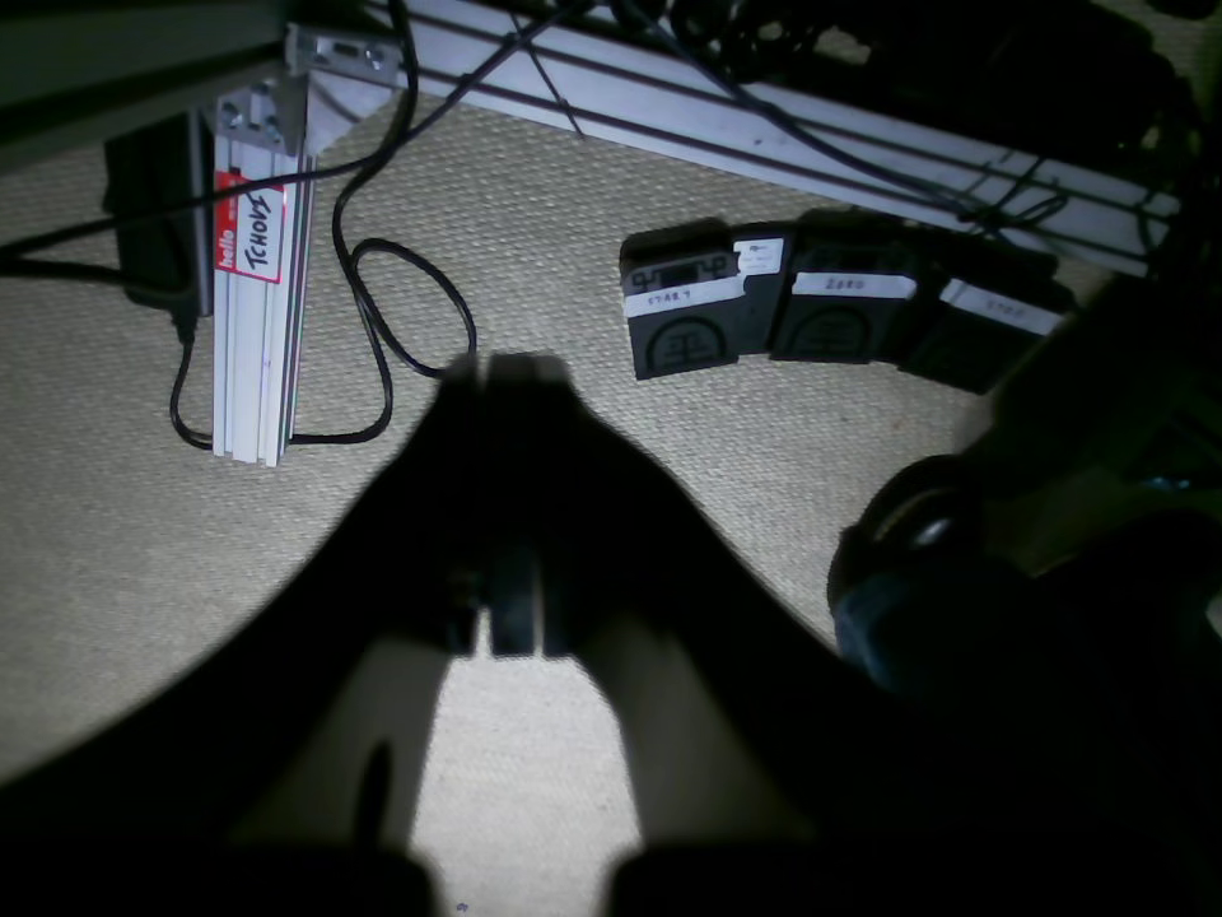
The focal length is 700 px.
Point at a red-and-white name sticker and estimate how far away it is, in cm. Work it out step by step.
Position in the image: (252, 214)
Endpoints: (245, 276), (252, 191)
Apparent span = sqrt((252 - 245)**2 + (276 - 191)**2) = 85 px
Actual span ~ 6.6 cm
Depth = focal length * actual span / apparent span = 700 * 6.6 / 85 = 54.4 cm
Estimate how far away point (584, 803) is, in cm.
106.8
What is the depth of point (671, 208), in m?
0.569
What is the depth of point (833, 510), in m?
0.737
